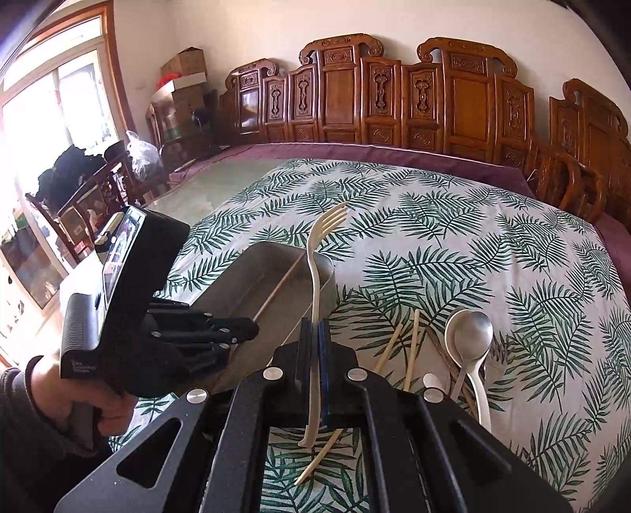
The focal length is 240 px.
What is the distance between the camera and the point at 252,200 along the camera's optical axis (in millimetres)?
540

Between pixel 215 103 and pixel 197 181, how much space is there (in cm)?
140.0

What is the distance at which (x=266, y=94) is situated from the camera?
4.377 ft

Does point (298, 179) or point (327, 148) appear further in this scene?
point (327, 148)

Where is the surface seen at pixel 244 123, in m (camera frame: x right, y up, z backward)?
(-0.517, 1.063, -1.531)

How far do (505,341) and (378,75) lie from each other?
1323mm

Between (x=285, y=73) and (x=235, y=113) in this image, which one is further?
(x=235, y=113)

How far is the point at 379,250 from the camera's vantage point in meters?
0.348

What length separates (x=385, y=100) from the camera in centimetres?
100.8

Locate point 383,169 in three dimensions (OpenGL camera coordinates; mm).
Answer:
(181, 250, -578)

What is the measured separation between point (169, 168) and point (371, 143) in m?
1.383

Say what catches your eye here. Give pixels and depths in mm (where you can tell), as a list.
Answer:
- cream plastic fork [315,272]
- metal spoon [469,336]: 205 mm
- tray [236,292]: 298 mm

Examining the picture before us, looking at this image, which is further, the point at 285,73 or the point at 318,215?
the point at 285,73

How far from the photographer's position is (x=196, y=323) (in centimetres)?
19.6

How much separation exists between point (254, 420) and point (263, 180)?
65.0cm

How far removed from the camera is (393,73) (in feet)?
2.971

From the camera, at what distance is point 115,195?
89.7 centimetres

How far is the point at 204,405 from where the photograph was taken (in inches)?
2.40
